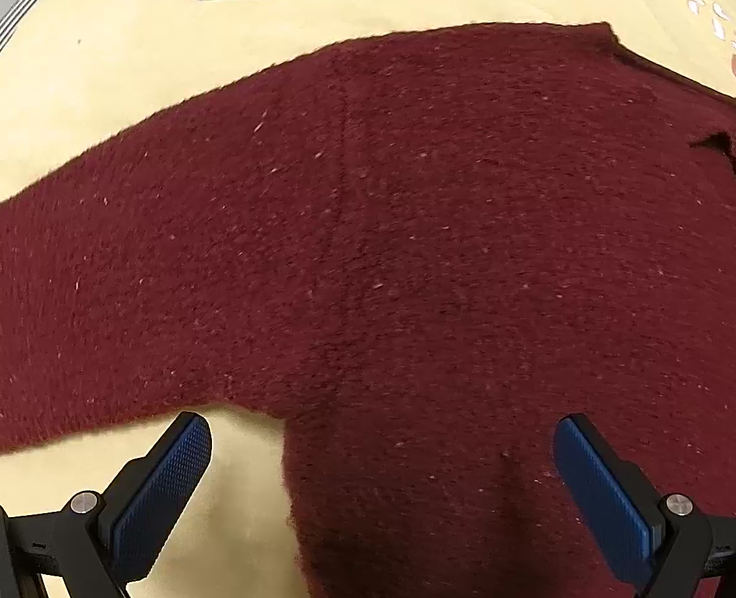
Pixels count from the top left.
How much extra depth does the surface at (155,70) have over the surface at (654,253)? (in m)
0.060
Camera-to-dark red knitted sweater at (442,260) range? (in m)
0.162
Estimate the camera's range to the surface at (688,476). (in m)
0.133
